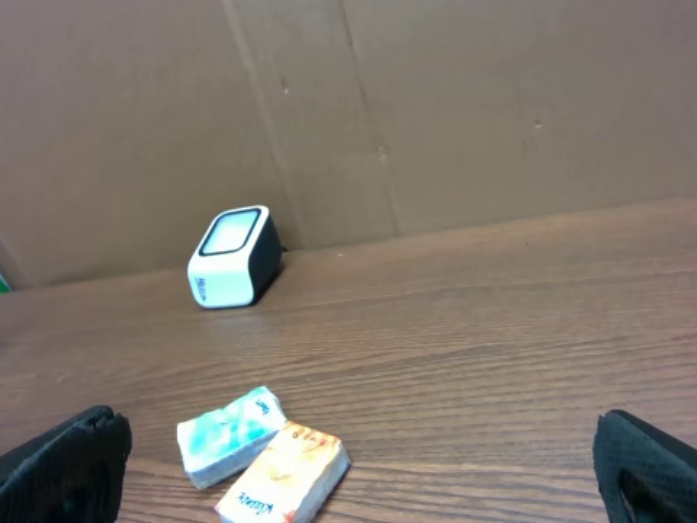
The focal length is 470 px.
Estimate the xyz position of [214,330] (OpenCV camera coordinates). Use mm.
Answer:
(-156, 80, 558)

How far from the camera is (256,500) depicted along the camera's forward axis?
0.289 m

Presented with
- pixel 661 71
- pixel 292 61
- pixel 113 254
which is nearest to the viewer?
pixel 661 71

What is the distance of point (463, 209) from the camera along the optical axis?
617 millimetres

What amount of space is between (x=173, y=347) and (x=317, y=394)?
0.749 ft

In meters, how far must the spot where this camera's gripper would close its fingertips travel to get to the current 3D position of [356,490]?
0.240

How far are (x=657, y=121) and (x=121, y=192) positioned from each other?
75.6cm

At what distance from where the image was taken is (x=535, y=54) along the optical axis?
509 millimetres

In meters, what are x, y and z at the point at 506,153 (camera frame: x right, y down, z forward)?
(0.194, -0.133, 0.568)

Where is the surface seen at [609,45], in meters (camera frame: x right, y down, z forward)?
(0.280, -0.231, 0.486)

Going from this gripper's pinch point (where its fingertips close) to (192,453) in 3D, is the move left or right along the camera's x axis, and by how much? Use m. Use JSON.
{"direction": "left", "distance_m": 0.114}

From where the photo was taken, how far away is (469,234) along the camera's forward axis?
60.0cm

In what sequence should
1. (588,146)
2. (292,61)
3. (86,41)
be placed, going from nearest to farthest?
1. (588,146)
2. (292,61)
3. (86,41)

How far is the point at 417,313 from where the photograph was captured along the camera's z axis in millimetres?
473

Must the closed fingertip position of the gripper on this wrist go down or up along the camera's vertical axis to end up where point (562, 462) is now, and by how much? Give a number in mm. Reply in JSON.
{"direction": "down", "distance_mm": 88}

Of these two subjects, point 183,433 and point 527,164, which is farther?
point 527,164

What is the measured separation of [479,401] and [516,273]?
18.6 cm

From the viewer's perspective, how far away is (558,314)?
1.335ft

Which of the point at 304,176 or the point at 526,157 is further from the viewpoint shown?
the point at 304,176

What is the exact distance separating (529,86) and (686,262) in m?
0.251

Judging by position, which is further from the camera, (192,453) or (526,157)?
(526,157)

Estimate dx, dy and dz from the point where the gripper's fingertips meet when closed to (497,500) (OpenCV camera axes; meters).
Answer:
(0.083, 0.106, 0.176)

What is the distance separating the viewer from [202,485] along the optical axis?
334mm

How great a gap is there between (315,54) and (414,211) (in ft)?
0.769

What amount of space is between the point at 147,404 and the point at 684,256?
0.533 metres

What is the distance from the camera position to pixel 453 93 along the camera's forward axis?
55.2 cm

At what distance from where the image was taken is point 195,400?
1.464ft
